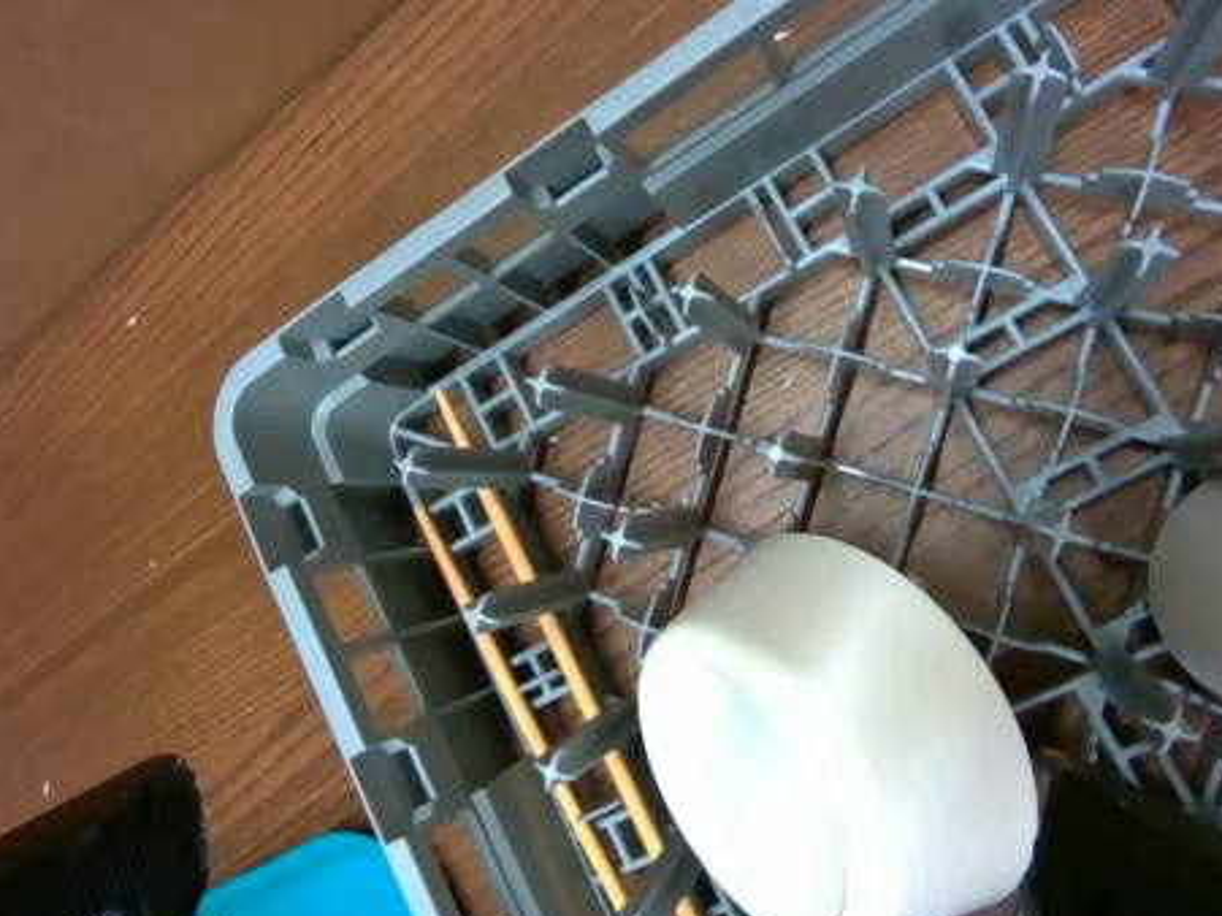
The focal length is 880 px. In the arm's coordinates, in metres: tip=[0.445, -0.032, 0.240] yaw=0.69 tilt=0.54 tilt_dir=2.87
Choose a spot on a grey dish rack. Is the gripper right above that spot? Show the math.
Grey dish rack: at (556, 310)
Spot straight below the gripper: (791, 628)
Gap right in the picture ~ -0.105 m
Gap up in the picture ~ 0.105 m
Picture right, in the arm's axes = (cos(yaw), sin(yaw)) = (cos(0.69), sin(0.69)) = (0.771, 0.637)
Picture up, in the arm's axes = (-sin(yaw), cos(yaw)) = (-0.637, 0.771)
Move = gap right * picture right + gap up * picture up = -0.105 * (0.771, 0.637) + 0.105 * (-0.637, 0.771) = (-0.148, 0.014) m
Goal = tip + move = (0.445, -0.032) + (-0.148, 0.014) = (0.297, -0.018) m
Length of the move = sqrt((-0.148)**2 + 0.014**2) = 0.149 m
Lined up (within 0.02 m)? 0.149 >= 0.02, so no
